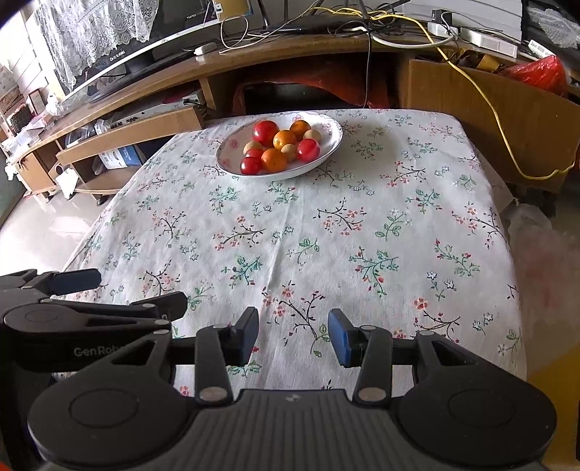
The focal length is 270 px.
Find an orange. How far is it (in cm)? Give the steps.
Pixel: (274, 162)
Edge pixels: (262, 163), (286, 157)
Apparent size = sqrt((286 - 262)^2 + (163 - 157)^2) = 25 px
Actual size ≈ 3.2 cm
Distance = focal length * actual size / apparent size = 270 * 3.2 / 25 = 34.6 cm
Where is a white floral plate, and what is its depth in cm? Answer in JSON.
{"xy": [228, 156], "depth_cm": 38.0}
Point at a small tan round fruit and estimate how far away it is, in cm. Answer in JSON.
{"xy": [311, 134], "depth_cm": 36.2}
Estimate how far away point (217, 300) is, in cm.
25.7
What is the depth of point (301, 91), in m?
0.528
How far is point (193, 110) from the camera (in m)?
0.476
